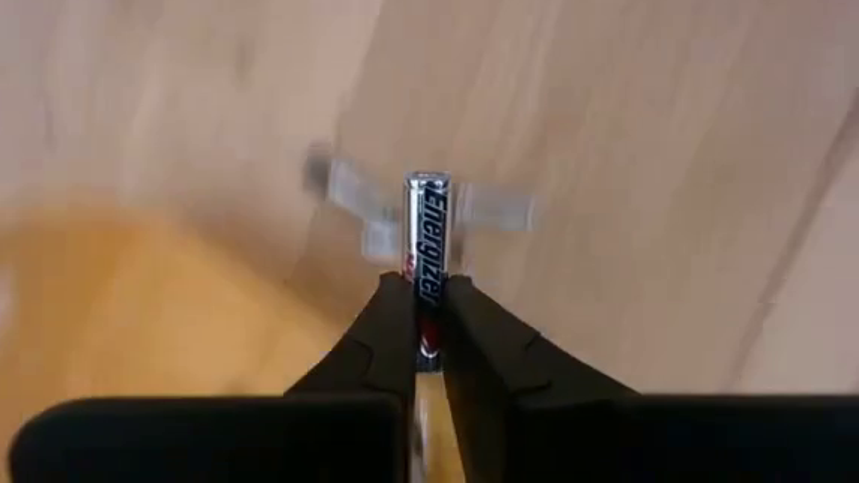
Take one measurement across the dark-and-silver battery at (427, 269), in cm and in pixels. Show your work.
True size ~ 4.1 cm
Edge pixels: (427, 173), (427, 371)
Size in pixels = 371 - 173 = 198 px
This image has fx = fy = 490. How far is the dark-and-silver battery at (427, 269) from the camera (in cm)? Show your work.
Distance from the camera = focal length * true size / size in pixels = 490 * 4.1 / 198 = 10.1 cm
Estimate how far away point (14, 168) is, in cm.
22.2
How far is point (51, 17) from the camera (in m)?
0.214
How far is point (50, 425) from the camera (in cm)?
3.4
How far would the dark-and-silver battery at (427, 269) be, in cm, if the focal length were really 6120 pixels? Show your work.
Distance from the camera = focal length * true size / size in pixels = 6120 * 4.1 / 198 = 126.7 cm
